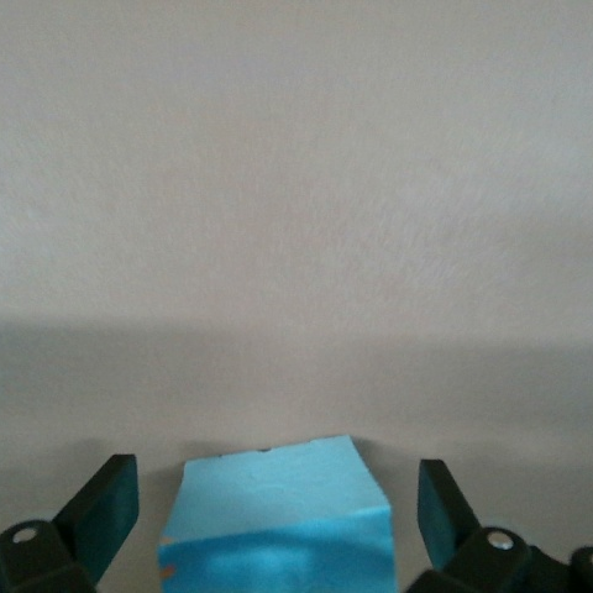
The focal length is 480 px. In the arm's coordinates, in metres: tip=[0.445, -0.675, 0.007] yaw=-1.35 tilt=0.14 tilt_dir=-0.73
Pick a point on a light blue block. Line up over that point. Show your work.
Light blue block: pixel (284, 519)
Spot straight below the gripper: (278, 482)
Error right in the picture ≈ 0.000 m
Error up in the picture ≈ 0.004 m
Picture right, in the arm's axes = (cos(yaw), sin(yaw)) = (cos(-1.35), sin(-1.35)) = (0.219, -0.976)
Picture up, in the arm's axes = (-sin(yaw), cos(yaw)) = (0.976, 0.219)
Move = error right * picture right + error up * picture up = 0.000 * (0.219, -0.976) + 0.004 * (0.976, 0.219) = (0.004, 0.001) m
Goal = tip + move = (0.445, -0.675) + (0.004, 0.001) = (0.449, -0.674) m
Length of the move = sqrt(0.004^2 + 0.001^2) = 0.004 m
Lined up already (within 0.02 m)? 0.004 < 0.02, so yes
